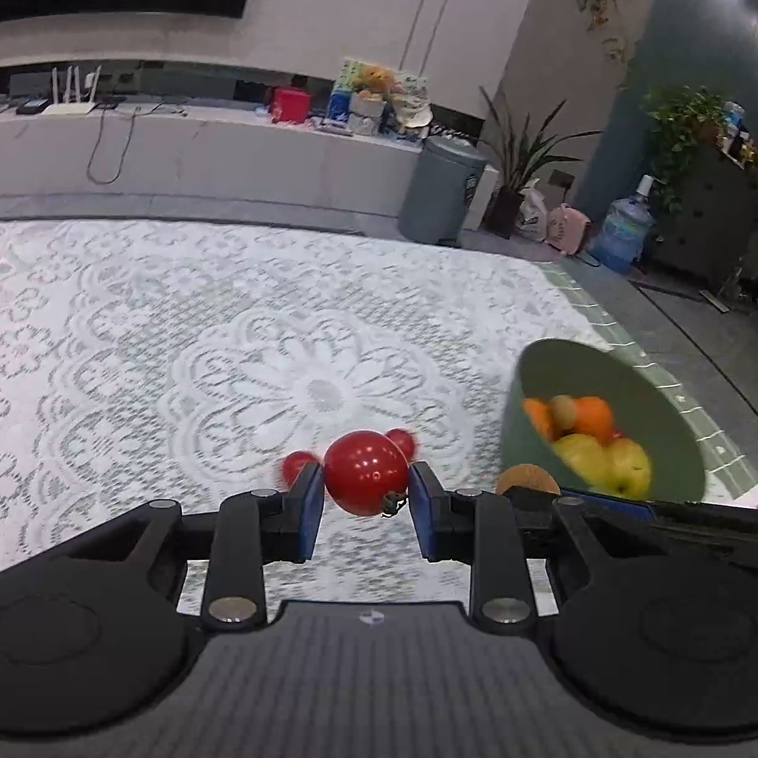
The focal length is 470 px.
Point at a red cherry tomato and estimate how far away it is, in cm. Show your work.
Pixel: (363, 465)
Edge pixels: (332, 497), (395, 444)
Apparent size = √((395 - 332)² + (497 - 444)²) = 82 px
True size ≈ 2.7 cm
Distance = focal length · true size / apparent size = 470 · 2.7 / 82 = 15.5 cm
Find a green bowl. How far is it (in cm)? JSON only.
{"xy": [550, 367], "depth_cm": 40.1}
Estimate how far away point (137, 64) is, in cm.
138.4
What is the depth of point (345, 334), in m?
0.460
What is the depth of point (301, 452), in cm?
30.7
